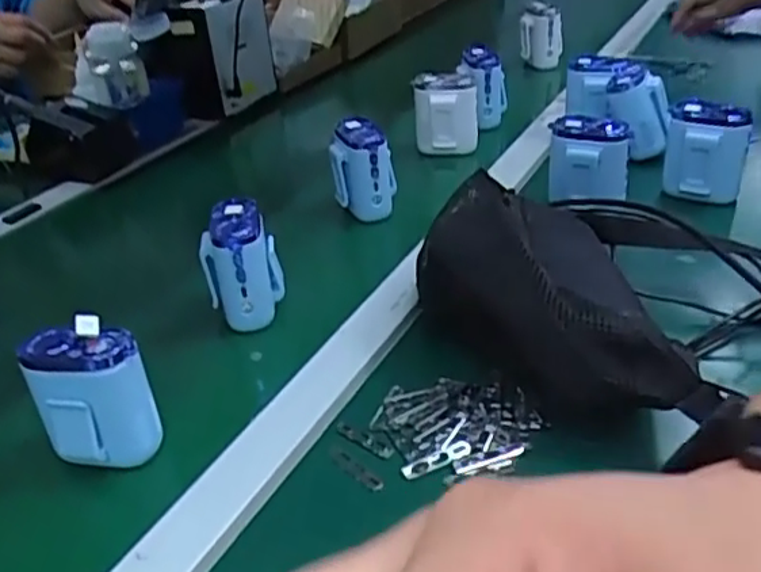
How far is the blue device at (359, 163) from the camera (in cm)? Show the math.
Opposite edges: (355, 116), (370, 222)
Physical size ≈ 10.4 cm
Size in the image = √((370 − 355)² + (222 − 116)²) = 107 px
Focal length ≈ 760 px
Depth = focal length × physical size ÷ size in the image = 760 × 10.4 ÷ 107 = 73.9 cm
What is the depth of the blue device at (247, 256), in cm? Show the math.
Opposite edges: (222, 200), (258, 331)
Physical size ≈ 10.4 cm
Size in the image = √((258 − 222)² + (331 − 200)²) = 136 px
Depth = focal length × physical size ÷ size in the image = 760 × 10.4 ÷ 136 = 58.1 cm
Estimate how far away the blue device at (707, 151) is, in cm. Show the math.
Opposite edges: (713, 102), (694, 201)
Physical size ≈ 9.2 cm
Size in the image = √((713 − 694)² + (201 − 102)²) = 101 px
Depth = focal length × physical size ÷ size in the image = 760 × 9.2 ÷ 101 = 69.2 cm
